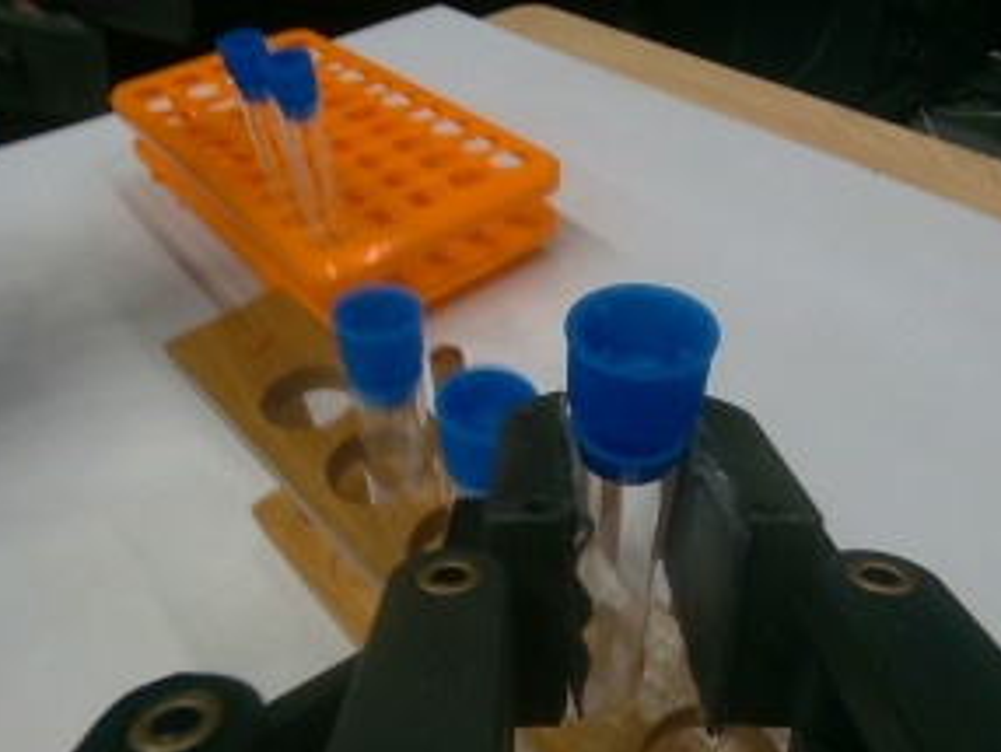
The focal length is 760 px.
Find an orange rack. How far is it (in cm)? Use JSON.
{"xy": [446, 180], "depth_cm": 32.4}
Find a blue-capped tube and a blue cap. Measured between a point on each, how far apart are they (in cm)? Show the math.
Blue-capped tube: pixel (292, 61), depth ≈ 24.2 cm
Blue cap: pixel (642, 327), depth ≈ 7.3 cm
Difference across the image ≈ 13.9 cm
Depth difference = 24.2 − 7.3 = 16.9 cm
Straight-line distance = √(difference across the image² + depth difference²) = √(13.9² + 16.9²) = 21.9 cm
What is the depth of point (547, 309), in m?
0.335
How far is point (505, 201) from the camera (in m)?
0.315
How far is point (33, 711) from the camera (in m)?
0.218
